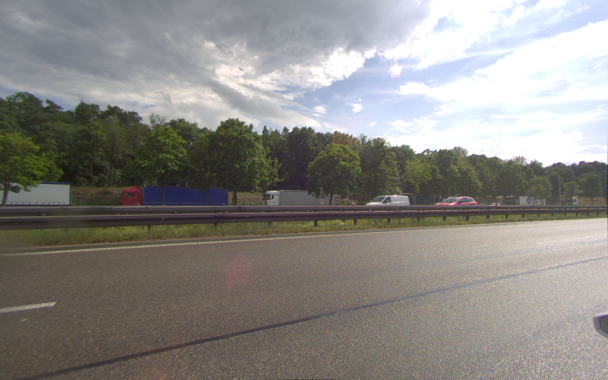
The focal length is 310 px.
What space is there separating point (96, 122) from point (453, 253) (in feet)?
229

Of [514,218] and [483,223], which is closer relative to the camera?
[483,223]

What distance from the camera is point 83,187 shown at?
57.8 metres

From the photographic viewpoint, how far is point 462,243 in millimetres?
9220

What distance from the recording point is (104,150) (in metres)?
71.8

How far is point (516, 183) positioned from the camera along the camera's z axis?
75.6m

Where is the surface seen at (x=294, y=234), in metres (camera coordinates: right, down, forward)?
(-0.41, 1.46, 11.31)

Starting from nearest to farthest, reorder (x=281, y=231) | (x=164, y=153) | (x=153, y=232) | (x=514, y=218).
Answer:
1. (x=153, y=232)
2. (x=281, y=231)
3. (x=514, y=218)
4. (x=164, y=153)

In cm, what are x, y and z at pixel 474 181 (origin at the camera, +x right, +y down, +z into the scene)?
(3388, -209, 6296)

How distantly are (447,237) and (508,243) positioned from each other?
1.69 metres

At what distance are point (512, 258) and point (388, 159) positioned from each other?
49.5m

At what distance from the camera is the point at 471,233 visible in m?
11.5

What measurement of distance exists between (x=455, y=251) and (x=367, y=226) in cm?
506

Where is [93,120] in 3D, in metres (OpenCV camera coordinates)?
(-40.88, -13.31, 60.01)

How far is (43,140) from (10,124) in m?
4.40

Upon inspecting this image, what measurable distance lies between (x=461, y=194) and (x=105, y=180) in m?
75.4

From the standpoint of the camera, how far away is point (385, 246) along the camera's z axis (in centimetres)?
824

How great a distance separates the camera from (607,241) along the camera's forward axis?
33.9ft

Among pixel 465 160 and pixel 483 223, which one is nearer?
pixel 483 223

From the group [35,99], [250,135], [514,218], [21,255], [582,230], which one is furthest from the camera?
[35,99]

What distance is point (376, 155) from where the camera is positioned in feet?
180

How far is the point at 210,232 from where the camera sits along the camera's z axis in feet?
32.1

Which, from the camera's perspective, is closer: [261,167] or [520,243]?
[520,243]
